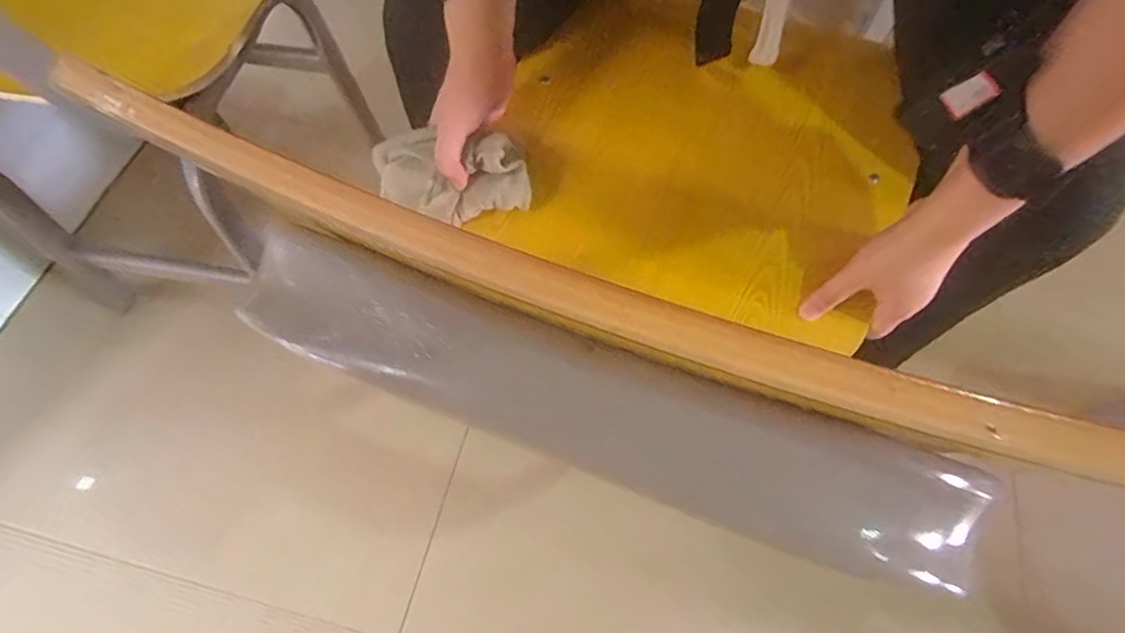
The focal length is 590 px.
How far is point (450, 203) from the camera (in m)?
0.487
